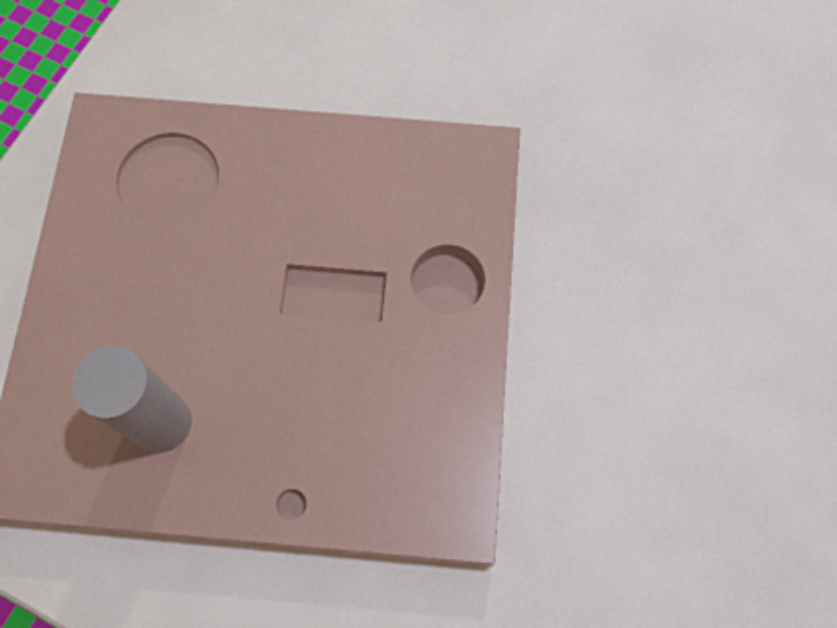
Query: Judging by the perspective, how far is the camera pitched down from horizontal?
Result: 71°
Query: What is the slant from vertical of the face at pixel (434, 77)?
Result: 90°
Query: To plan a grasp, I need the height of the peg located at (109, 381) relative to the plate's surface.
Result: 7.0 cm
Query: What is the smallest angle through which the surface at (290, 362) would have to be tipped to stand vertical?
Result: 90°
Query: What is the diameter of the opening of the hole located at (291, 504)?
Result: 1.3 cm
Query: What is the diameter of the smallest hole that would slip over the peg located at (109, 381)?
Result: 2.6 cm
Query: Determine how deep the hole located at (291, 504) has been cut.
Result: 0.7 cm
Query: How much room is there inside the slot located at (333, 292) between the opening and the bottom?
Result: 0.6 cm
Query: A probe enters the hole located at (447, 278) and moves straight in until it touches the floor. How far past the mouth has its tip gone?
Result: 1.2 cm
